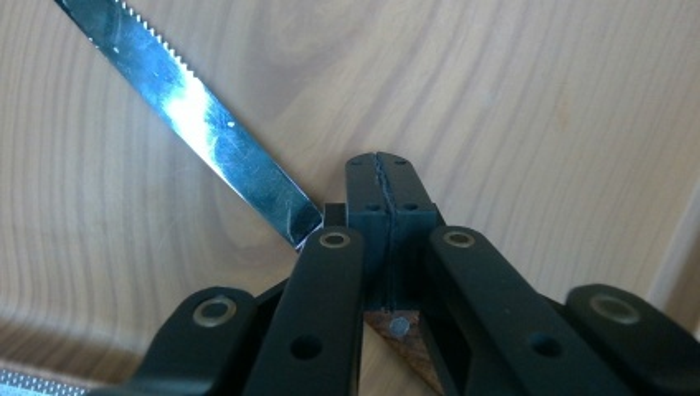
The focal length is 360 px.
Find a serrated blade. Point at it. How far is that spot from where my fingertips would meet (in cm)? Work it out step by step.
Where the fingertips would meet: pixel (382, 218), depth ≈ 11.2 cm
Serrated blade: pixel (197, 124), depth ≈ 10.2 cm
Forward = object depth − fingertip depth = 10.2 − 11.2 = -1.0 cm
Right of the fingertips ≈ -5.4 cm
Down from the fingertips ≈ -2.7 cm
Total distance = √(forward² + right² + down²) = √((-1.0)² + (-5.4)² + (-2.7)²) = 6.1 cm
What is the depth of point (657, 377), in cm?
4.6
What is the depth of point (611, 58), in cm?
10.8
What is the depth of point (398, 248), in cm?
8.0
